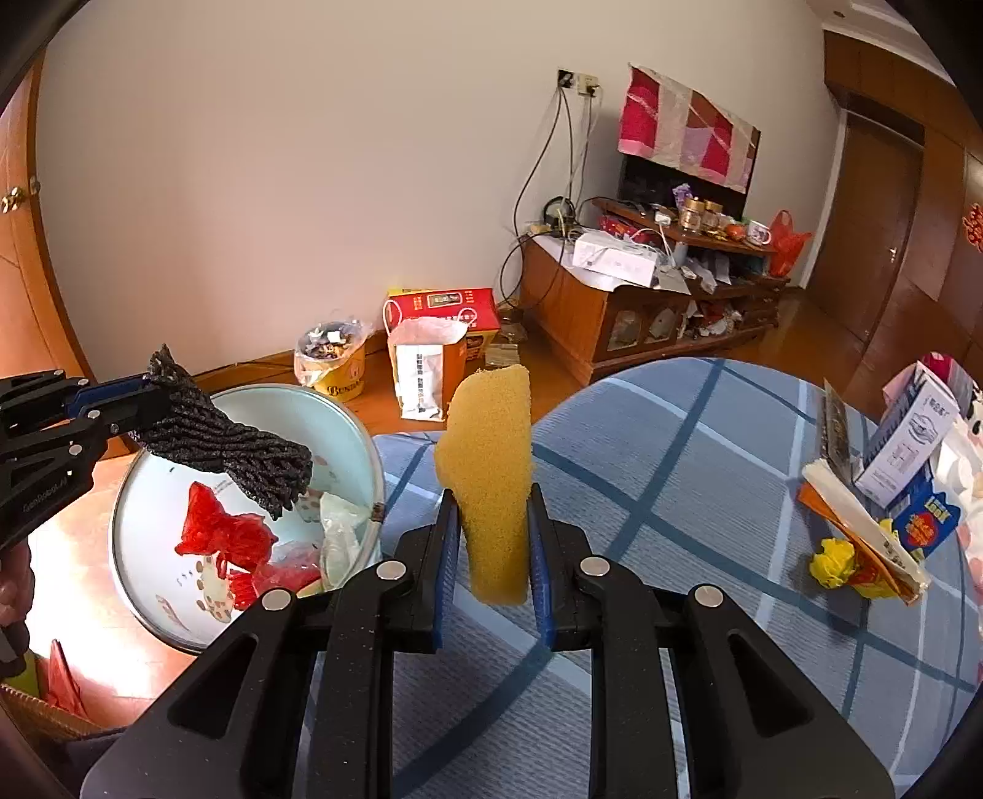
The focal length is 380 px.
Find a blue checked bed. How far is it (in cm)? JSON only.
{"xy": [707, 468], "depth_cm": 23.5}
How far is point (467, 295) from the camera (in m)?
1.20
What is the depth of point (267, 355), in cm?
120.8
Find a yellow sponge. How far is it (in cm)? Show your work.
Position in the image: (492, 468)
Edge pixels: (442, 485), (531, 485)
Apparent size = 531 - 442 = 89 px
Actual size ~ 2.7 cm
Distance from the camera = focal length * actual size / apparent size = 380 * 2.7 / 89 = 11.5 cm
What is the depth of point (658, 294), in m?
1.14
